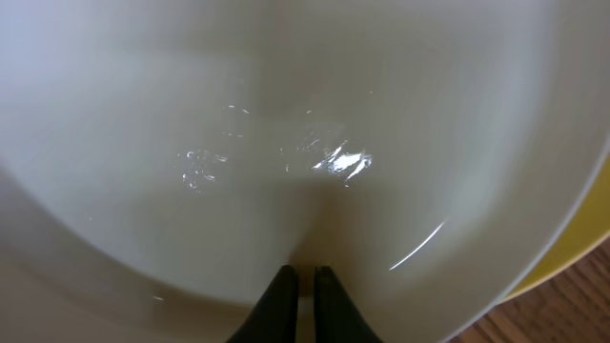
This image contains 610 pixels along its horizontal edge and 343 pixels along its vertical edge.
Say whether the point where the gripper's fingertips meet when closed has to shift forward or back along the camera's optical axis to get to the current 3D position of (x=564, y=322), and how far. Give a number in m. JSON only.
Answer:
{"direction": "forward", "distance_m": 0.020}

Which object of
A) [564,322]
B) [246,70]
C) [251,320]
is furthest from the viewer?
[564,322]

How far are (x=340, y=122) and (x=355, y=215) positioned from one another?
0.028 m

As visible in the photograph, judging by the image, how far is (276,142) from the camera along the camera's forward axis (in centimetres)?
9.0

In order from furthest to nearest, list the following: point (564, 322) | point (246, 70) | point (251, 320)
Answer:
point (564, 322) → point (246, 70) → point (251, 320)

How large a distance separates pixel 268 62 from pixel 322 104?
1.9 cm

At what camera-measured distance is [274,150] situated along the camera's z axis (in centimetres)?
9.0

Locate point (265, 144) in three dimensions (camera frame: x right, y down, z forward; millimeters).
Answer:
(-12, -8, 90)

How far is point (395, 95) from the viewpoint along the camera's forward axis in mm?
88

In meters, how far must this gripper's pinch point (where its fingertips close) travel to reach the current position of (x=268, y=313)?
0.032

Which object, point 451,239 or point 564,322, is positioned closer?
point 451,239

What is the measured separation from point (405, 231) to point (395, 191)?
0.013 m

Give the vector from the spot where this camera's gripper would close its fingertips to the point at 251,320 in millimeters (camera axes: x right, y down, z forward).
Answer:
(-10, -4, -33)

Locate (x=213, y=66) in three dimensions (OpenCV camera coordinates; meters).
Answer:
(-0.026, -0.030, 0.087)

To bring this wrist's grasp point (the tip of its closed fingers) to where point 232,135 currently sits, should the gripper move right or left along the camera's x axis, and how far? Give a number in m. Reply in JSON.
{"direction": "left", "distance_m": 0.021}

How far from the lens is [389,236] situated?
0.303 feet

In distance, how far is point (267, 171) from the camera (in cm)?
9.0

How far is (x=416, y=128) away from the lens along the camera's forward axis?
0.089 m

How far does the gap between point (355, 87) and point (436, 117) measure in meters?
0.025

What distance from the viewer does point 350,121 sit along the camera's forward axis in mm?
89

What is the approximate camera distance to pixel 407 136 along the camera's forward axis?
90 millimetres

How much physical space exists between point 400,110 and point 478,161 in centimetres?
2.7

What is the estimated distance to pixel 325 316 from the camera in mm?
66

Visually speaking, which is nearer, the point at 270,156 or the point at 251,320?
the point at 251,320

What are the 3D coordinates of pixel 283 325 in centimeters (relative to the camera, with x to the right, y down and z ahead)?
(-0.5, 3.1, 6.3)

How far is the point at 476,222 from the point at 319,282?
0.050m

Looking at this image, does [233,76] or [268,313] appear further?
[233,76]
